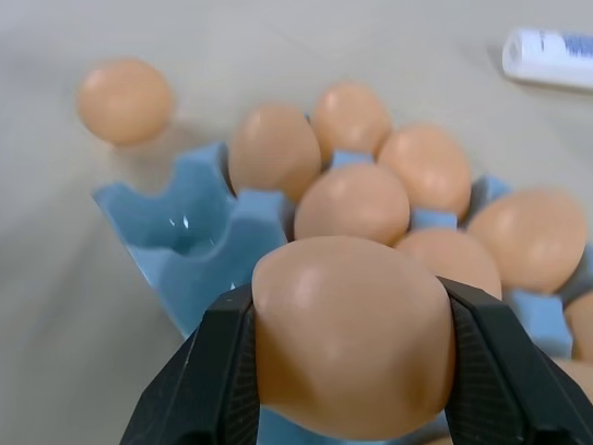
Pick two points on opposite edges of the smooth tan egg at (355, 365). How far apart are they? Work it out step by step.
Actual size ≈ 4.1 cm
Edges: (348, 237), (360, 439)
Size in pixels = √((360 - 348)² + (439 - 237)²) = 202 px
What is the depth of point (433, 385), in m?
0.080
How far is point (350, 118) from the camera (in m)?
0.214
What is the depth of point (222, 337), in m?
0.073
